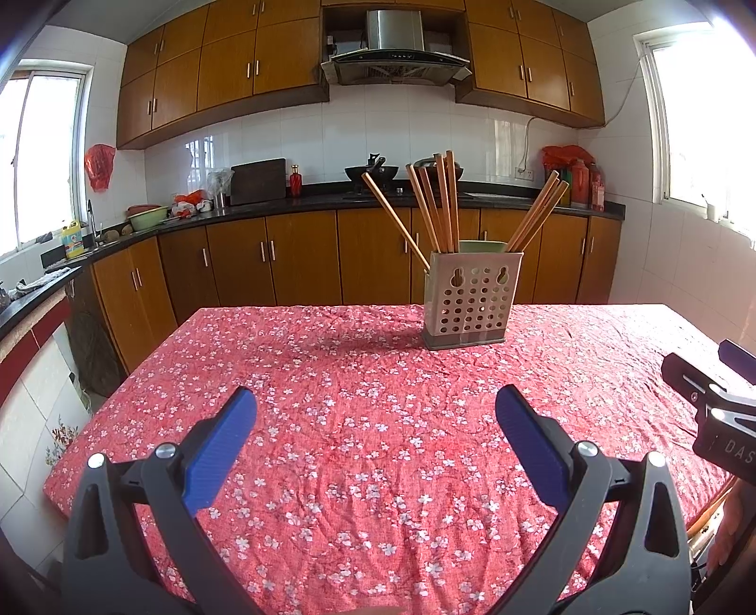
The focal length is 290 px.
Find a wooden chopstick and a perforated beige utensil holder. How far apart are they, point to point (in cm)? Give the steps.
Wooden chopstick: pixel (384, 206), depth ≈ 32.5 cm
Perforated beige utensil holder: pixel (471, 289), depth ≈ 38.2 cm
Gap across the image ≈ 15.2 cm
Depth gap = 38.2 − 32.5 = 5.7 cm
Total distance = √(gap across the image² + depth gap²) = √(15.2² + 5.7²) = 16.2 cm
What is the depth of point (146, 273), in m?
1.30
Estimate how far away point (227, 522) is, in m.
0.17
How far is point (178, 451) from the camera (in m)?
0.06
